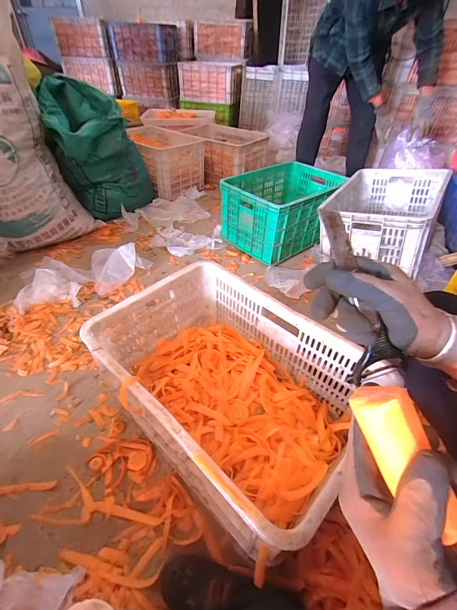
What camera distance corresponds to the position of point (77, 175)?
1.280 meters

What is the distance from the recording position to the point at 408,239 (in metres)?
0.913

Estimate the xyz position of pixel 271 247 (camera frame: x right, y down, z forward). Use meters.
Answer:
(0.170, -0.228, 1.145)

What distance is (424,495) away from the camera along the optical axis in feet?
0.624

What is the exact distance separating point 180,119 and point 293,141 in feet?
3.096

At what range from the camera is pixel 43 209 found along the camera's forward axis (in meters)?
1.163

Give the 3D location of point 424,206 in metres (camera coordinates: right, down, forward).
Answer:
(0.854, -0.427, 1.264)

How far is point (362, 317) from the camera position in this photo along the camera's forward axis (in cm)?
28.6

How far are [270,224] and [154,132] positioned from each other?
1310 mm

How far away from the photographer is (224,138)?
1994mm

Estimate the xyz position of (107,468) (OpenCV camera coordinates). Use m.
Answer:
(-0.266, 0.358, 0.636)

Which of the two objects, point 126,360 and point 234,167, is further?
point 234,167

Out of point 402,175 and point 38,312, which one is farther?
point 402,175

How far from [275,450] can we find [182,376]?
0.877ft

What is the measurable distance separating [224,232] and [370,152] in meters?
1.186

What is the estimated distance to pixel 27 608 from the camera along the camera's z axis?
1.519 feet

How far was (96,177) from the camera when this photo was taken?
129.5 centimetres

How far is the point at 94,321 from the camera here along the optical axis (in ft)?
1.959

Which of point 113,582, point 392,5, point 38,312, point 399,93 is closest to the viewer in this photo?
point 113,582

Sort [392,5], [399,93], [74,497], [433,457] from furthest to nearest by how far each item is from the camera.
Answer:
1. [399,93]
2. [392,5]
3. [74,497]
4. [433,457]

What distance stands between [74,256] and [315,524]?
1.262m

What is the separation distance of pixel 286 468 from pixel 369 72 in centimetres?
161.9

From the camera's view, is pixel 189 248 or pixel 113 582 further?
pixel 189 248
